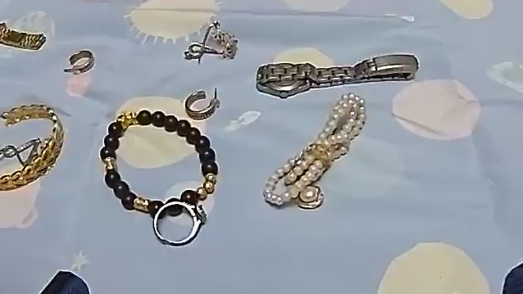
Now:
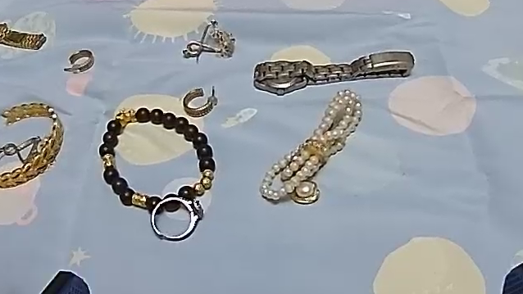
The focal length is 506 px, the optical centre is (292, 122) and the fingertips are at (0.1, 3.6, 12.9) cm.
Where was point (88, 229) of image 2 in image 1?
[90, 233]
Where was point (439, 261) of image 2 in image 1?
[444, 267]
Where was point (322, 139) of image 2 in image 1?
[326, 143]
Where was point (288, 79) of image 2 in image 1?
[291, 81]
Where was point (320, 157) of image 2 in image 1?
[324, 161]
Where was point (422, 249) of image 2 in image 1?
[427, 254]
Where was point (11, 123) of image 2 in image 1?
[10, 124]
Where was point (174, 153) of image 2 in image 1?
[176, 156]
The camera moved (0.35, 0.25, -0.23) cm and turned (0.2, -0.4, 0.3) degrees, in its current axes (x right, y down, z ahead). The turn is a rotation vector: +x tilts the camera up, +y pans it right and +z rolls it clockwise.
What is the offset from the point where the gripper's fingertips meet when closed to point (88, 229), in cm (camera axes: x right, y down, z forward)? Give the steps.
Same point in image 1: (90, 233)
Lens distortion: too large to triangulate
Estimated depth: about 22.1 cm
Right of the camera: about -9.6 cm
Down from the camera: about 5.1 cm
Offset = (right, down, depth) - fingertips = (-9.6, 5.1, 22.1) - (0.1, 3.6, 12.9) = (-9.7, 1.5, 9.2) cm
Between the fingers? no
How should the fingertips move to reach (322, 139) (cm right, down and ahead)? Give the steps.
Same point in image 1: (326, 143)
Lens distortion: small
Without the rotation = (326, 143) rotated by (-0.2, 0.4, -0.3) degrees = (330, 145)
Disparity in x = 330 - 322 = 8 px, too small to triangulate
Estimated depth: about 23.6 cm
Right of the camera = (x - centre x) * depth / focal length = (322 - 292) * 23.6 / 506 = 1.4 cm
Down from the camera = (y - centre y) * depth / focal length = (139 - 122) * 23.6 / 506 = 0.8 cm
Offset = (right, down, depth) - fingertips = (1.4, 0.8, 23.6) - (0.1, 3.6, 12.9) = (1.3, -2.8, 10.7) cm
Between the fingers? no
